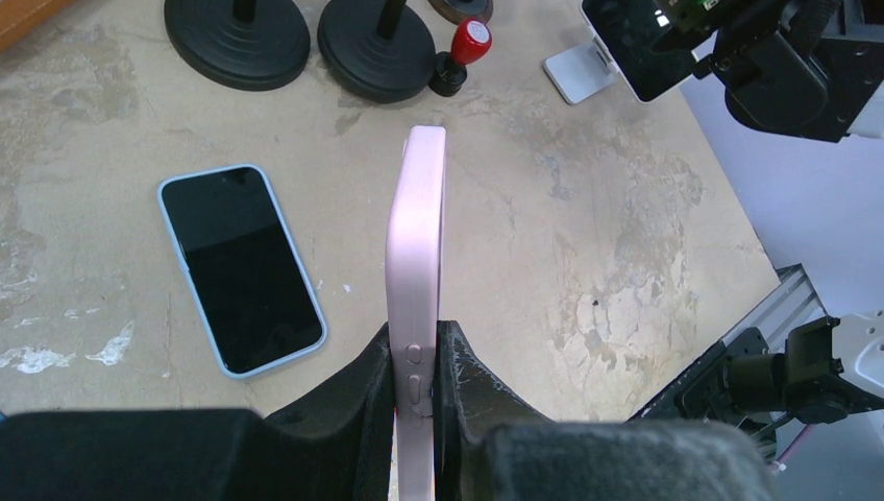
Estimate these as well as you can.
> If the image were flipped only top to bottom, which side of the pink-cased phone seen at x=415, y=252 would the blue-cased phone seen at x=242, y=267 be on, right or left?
Left
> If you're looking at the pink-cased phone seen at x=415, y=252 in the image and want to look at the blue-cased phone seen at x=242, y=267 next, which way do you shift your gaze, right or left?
Left
